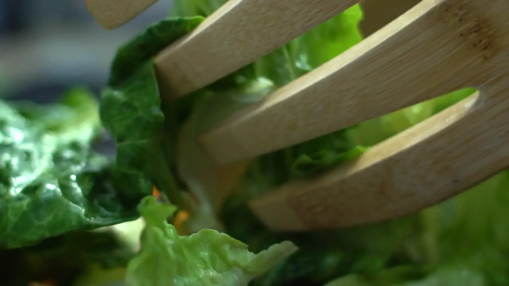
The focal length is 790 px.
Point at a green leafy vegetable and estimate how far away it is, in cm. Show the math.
Location: (141, 110)
Edge pixels: (135, 193), (150, 26)
Span in the image = √((150 − 135)² + (193 − 26)²) = 168 px
Physical span ≈ 5.0 cm
Depth = focal length × physical span / span in the image = 790 × 5.0 / 168 = 23.5 cm
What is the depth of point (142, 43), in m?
0.23
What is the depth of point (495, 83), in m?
0.20
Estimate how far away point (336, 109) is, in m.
0.21
